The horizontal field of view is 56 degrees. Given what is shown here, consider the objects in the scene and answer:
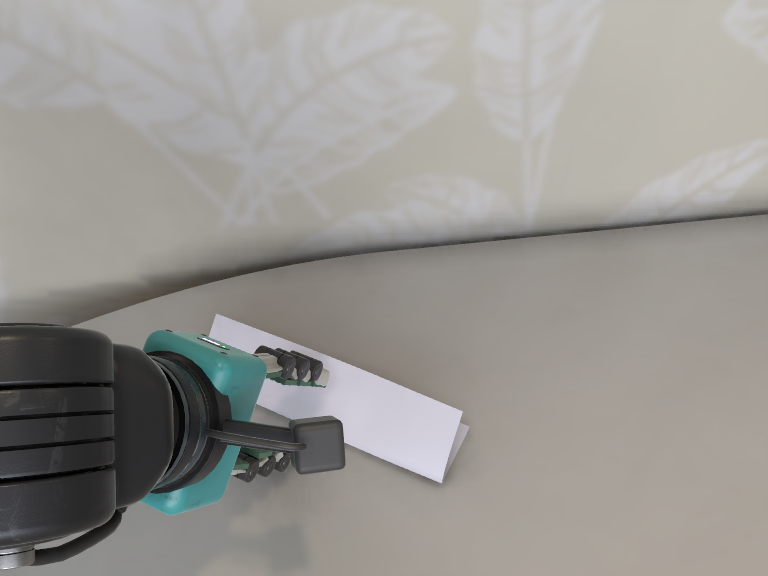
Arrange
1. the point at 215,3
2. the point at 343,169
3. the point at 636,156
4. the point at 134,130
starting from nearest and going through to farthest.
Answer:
1. the point at 215,3
2. the point at 134,130
3. the point at 343,169
4. the point at 636,156

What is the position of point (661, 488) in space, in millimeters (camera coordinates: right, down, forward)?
(201, 145, 527)

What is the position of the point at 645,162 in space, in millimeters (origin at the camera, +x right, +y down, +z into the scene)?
(255, -122, 711)

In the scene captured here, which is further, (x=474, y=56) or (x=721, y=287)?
(x=721, y=287)

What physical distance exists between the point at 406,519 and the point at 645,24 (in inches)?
17.52

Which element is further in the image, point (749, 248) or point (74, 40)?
point (749, 248)

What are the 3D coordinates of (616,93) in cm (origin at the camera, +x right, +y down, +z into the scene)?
(20.8, -17.4, 65.2)

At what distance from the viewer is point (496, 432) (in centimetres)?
56.1

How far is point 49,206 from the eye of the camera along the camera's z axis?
0.632 meters

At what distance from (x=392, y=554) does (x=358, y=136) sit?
13.63 inches

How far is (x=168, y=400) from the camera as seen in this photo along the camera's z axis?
1.057 ft

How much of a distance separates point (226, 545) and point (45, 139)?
0.353 meters

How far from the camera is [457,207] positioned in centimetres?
70.9

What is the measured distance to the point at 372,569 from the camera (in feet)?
1.571

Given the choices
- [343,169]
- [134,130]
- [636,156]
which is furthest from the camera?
[636,156]

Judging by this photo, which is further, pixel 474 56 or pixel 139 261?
pixel 139 261

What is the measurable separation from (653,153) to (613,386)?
0.814 feet

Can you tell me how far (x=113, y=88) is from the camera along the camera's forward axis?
57.1cm

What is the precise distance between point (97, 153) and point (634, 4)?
460 millimetres

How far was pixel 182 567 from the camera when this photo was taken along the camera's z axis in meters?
0.478

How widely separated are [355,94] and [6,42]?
10.41 inches

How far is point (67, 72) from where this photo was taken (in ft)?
1.825

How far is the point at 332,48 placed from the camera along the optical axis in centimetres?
57.9
